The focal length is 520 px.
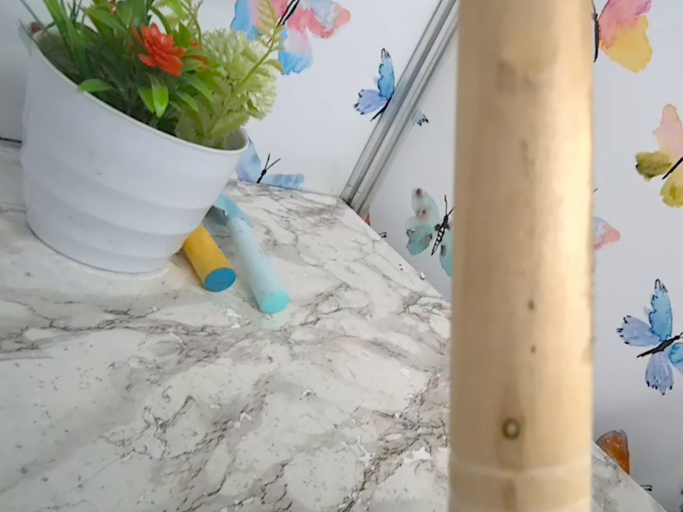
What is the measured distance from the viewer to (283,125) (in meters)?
0.731

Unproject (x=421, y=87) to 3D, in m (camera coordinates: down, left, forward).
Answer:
(-0.228, -0.123, 0.797)

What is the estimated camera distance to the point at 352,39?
71.8 centimetres

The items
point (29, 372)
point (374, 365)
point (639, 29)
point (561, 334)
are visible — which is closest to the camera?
point (561, 334)

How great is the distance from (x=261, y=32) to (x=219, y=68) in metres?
0.228

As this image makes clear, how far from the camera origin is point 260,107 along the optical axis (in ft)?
1.510

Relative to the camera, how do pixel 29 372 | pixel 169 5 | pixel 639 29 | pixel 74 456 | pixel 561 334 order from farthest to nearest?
pixel 639 29 → pixel 169 5 → pixel 29 372 → pixel 74 456 → pixel 561 334

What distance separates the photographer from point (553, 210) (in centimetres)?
5.9

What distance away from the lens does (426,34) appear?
0.775m

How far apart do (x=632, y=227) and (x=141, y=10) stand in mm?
545

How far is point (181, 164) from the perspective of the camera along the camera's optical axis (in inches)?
15.63

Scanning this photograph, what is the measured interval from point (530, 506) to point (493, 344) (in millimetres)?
19

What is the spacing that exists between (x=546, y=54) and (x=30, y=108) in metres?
0.404

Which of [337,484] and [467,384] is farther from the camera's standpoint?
[337,484]

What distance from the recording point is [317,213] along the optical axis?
2.403 feet

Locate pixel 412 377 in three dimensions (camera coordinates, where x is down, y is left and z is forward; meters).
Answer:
(0.113, -0.071, 0.514)

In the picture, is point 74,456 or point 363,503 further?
point 363,503

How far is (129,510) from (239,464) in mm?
66

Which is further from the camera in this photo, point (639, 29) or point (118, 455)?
point (639, 29)

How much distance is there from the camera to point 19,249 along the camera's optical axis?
0.425 metres

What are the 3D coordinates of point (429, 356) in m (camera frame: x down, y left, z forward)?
(0.103, -0.096, 0.565)

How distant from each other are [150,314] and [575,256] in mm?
398

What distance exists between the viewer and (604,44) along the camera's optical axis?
0.639 metres
